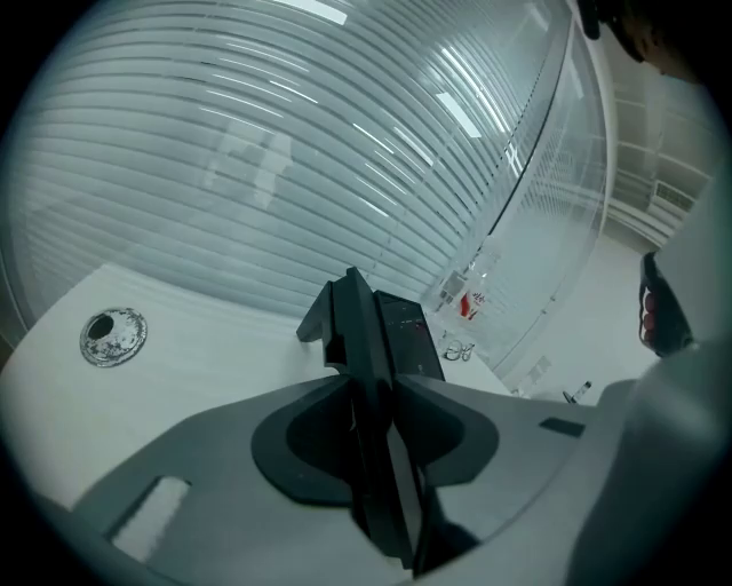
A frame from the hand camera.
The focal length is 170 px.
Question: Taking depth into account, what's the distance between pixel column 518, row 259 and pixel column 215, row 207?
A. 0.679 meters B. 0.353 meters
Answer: A.

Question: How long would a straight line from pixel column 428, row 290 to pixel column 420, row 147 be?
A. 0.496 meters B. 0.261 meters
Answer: B.

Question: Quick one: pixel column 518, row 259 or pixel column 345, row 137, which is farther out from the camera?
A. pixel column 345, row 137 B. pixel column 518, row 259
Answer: B.

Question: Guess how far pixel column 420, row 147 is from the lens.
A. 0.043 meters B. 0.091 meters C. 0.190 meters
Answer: C.

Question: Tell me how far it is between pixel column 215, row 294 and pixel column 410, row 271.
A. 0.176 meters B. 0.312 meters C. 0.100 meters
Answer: B.

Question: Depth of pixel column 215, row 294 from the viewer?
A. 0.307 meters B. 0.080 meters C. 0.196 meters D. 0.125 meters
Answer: C.

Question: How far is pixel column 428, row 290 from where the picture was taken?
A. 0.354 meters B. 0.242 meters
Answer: A.

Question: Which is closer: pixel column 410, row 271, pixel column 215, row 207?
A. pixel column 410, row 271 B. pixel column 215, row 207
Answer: B.

